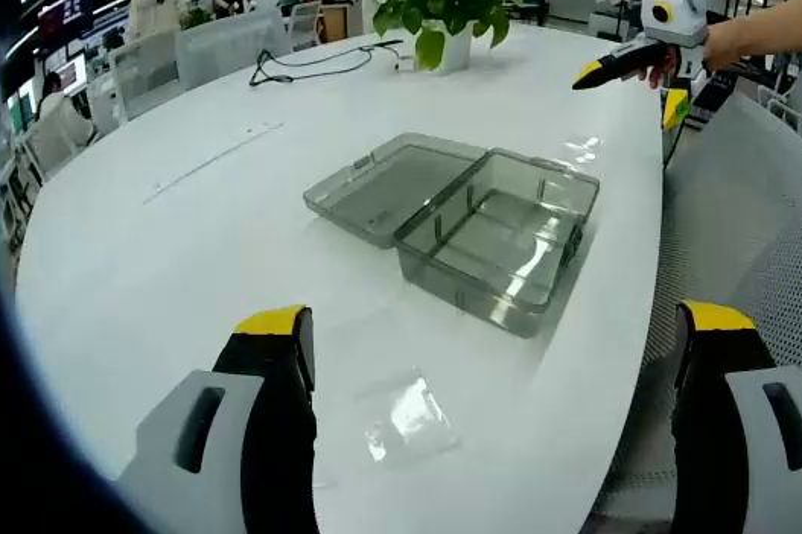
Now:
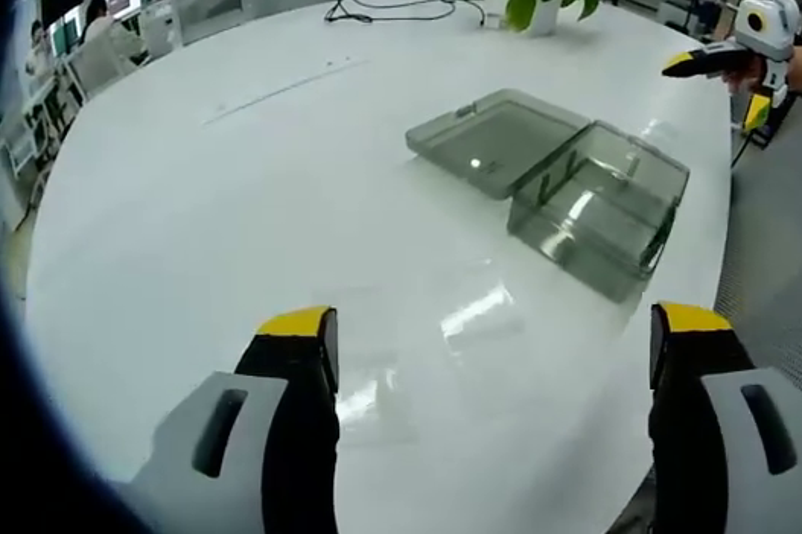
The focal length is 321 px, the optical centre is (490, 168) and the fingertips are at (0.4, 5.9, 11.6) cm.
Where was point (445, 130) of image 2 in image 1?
[343, 185]
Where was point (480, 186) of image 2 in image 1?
[369, 238]
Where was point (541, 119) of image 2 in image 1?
[441, 157]
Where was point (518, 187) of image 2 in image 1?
[403, 234]
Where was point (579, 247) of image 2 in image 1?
[480, 284]
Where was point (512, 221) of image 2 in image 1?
[407, 268]
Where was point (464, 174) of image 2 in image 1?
[358, 228]
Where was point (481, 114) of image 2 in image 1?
[381, 163]
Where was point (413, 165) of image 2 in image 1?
[314, 226]
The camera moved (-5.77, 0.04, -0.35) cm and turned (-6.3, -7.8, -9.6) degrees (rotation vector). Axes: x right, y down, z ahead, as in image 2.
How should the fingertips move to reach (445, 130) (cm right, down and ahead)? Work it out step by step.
In image 1: (343, 185)
Lens distortion: too large to triangulate
Estimated depth ≈ 30.8 cm
Right of the camera = (x - centre x) * depth / focal length = (445 - 490) * 30.8 / 321 = -4.3 cm
Down from the camera = (y - centre y) * depth / focal length = (130 - 168) * 30.8 / 321 = -3.6 cm
From the fingertips = (right, down, depth) - fingertips = (-4.3, -3.6, 30.8) - (0.4, 5.9, 11.6) = (-4.7, -9.5, 19.2) cm
Between the fingers? no
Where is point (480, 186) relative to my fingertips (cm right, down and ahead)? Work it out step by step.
In image 1: (369, 238)
Lens distortion: too large to triangulate
Estimated depth ≈ 24.3 cm
Right of the camera = (x - centre x) * depth / focal length = (480 - 490) * 24.3 / 321 = -0.8 cm
Down from the camera = (y - centre y) * depth / focal length = (186 - 168) * 24.3 / 321 = 1.4 cm
From the fingertips = (right, down, depth) - fingertips = (-0.8, 1.4, 24.3) - (0.4, 5.9, 11.6) = (-1.2, -4.5, 12.7) cm
Between the fingers? no
